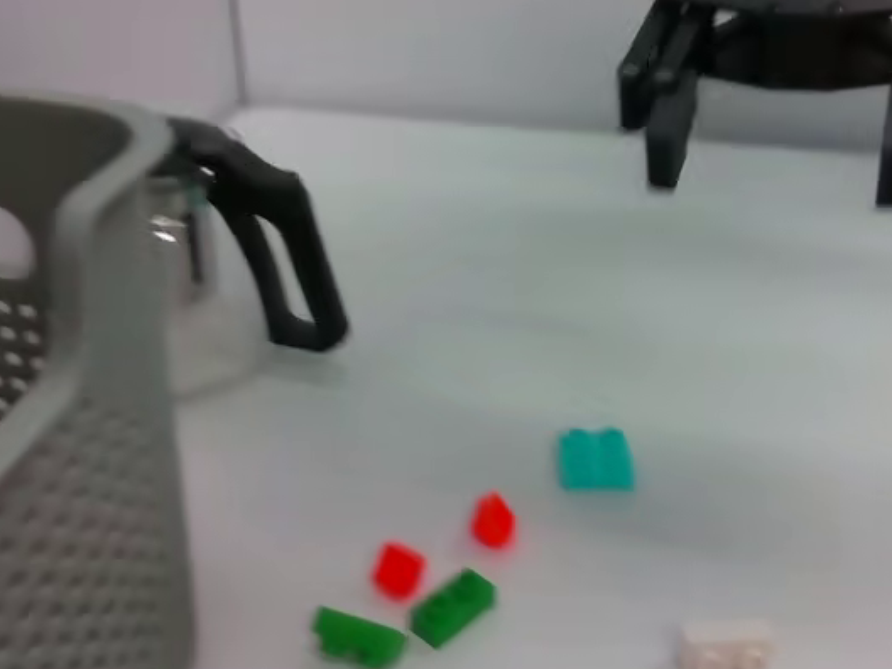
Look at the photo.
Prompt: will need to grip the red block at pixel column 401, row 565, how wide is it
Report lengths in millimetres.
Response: 19 millimetres

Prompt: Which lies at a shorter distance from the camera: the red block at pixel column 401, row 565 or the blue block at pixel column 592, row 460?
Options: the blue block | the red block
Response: the red block

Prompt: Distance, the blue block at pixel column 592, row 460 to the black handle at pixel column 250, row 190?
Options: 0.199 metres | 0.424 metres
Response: 0.199 metres

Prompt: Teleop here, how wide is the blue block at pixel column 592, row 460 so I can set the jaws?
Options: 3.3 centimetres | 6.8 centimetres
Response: 3.3 centimetres

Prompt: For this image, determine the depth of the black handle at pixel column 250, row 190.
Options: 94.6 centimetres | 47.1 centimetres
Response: 47.1 centimetres

